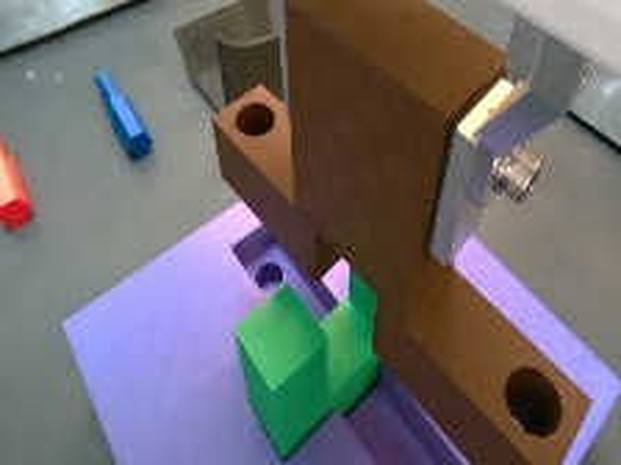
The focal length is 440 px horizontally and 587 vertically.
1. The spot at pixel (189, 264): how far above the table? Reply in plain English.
Relative to the table, the height of the spot at pixel (189, 264) is 5 centimetres.
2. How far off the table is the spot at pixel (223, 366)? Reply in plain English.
Relative to the table, the height of the spot at pixel (223, 366) is 5 centimetres.
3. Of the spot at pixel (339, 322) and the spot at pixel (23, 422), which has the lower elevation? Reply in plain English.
Of the spot at pixel (339, 322) and the spot at pixel (23, 422), the spot at pixel (23, 422) is lower.
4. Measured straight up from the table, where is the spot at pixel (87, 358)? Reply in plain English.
Relative to the table, the height of the spot at pixel (87, 358) is 5 centimetres.
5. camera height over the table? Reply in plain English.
The camera is 27 centimetres above the table.
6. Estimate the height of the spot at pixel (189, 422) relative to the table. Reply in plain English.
Relative to the table, the height of the spot at pixel (189, 422) is 5 centimetres.
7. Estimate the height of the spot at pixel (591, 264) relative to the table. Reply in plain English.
Relative to the table, the height of the spot at pixel (591, 264) is 0 centimetres.
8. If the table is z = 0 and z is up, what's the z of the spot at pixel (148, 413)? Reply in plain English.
Relative to the table, the height of the spot at pixel (148, 413) is 5 centimetres.
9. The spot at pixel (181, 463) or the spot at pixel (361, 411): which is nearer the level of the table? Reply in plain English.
Of the spot at pixel (181, 463) and the spot at pixel (361, 411), the spot at pixel (361, 411) is lower.
